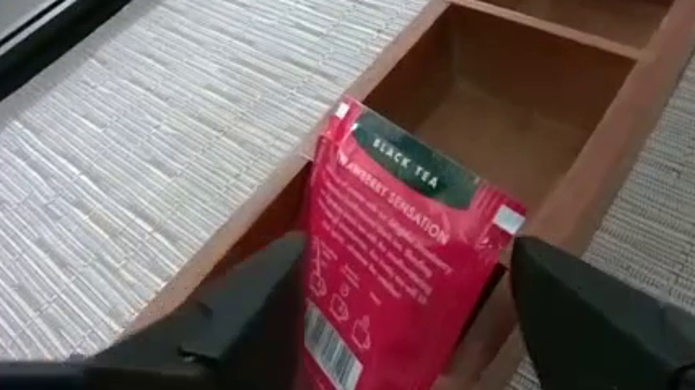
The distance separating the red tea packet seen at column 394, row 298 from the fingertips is 1.3 cm.
